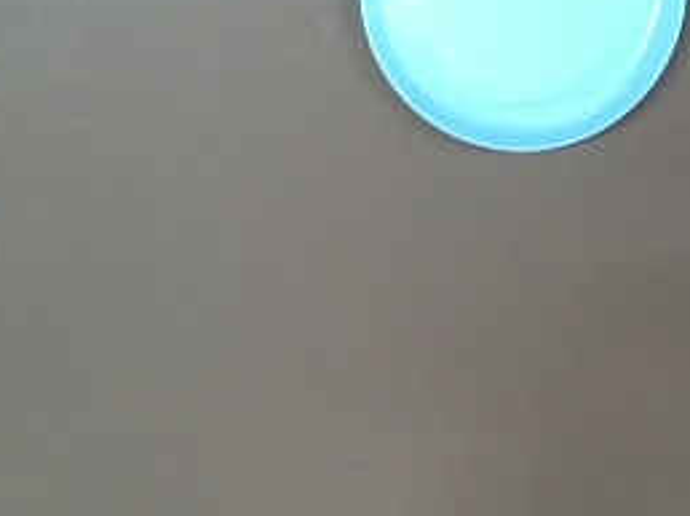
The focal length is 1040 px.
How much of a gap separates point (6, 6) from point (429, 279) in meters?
0.301

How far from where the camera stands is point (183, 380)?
0.688 meters

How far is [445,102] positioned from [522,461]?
235 mm

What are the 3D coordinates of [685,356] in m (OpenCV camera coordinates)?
(0.212, 0.062, 0.625)

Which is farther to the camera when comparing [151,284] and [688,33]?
[151,284]

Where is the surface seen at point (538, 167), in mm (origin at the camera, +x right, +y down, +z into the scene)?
(117, -55, 614)

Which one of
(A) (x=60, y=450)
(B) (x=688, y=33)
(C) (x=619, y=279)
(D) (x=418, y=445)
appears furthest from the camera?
(A) (x=60, y=450)

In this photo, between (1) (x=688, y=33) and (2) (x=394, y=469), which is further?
(2) (x=394, y=469)

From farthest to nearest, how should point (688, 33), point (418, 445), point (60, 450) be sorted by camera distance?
point (60, 450) > point (418, 445) > point (688, 33)

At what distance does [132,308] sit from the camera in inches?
26.88

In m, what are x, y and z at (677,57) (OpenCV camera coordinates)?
(0.195, -0.118, 0.584)

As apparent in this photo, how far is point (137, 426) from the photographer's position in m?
0.702

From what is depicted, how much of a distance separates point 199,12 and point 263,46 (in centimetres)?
4.3

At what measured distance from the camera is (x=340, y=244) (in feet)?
2.126

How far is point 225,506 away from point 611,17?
1.308ft

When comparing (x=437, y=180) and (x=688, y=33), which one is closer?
(x=688, y=33)

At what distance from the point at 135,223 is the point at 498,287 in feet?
0.750

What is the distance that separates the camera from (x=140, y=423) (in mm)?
701

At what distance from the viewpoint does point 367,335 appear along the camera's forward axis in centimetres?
65.9

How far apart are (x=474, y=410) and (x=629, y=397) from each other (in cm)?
9.9

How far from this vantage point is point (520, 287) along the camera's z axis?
634 millimetres

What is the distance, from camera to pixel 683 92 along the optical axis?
58.8 cm

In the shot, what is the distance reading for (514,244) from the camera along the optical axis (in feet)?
2.060
